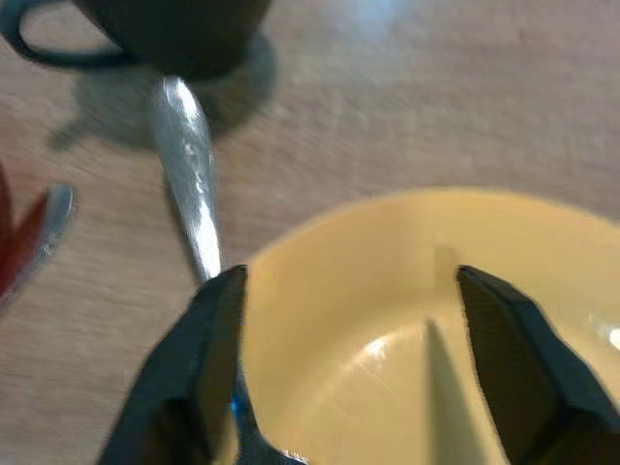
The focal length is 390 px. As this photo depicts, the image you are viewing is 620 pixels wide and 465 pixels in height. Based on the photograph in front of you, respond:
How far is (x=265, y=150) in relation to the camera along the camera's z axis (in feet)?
0.564

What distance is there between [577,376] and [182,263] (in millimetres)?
119

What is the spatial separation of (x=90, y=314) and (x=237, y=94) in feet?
0.374

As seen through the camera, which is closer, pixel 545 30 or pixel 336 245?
pixel 336 245

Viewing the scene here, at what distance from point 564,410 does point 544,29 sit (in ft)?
0.725

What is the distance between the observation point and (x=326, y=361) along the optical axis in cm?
11.9

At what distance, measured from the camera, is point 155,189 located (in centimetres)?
15.5

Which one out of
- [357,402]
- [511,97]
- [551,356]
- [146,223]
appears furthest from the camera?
[511,97]

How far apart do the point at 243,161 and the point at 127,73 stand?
72mm

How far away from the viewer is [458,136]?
17.8cm

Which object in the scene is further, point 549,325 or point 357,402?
point 357,402

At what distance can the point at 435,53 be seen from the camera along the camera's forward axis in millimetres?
205

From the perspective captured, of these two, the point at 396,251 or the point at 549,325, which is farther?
the point at 396,251

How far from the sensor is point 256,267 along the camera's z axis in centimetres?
12.0

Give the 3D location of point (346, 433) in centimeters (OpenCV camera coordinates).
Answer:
(0.9, 5.9, 11.1)

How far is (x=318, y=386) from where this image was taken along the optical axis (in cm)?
11.6

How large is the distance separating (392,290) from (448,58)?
0.139 metres

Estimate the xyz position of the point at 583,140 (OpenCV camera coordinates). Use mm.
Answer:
(122, -37, 177)

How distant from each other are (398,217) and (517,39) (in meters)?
0.152

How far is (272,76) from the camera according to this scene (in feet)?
0.626

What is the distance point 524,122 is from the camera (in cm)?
18.3

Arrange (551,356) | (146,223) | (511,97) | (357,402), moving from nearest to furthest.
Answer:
(551,356)
(357,402)
(146,223)
(511,97)

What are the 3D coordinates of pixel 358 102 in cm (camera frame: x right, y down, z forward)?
(2.2, -5.8, 18.7)
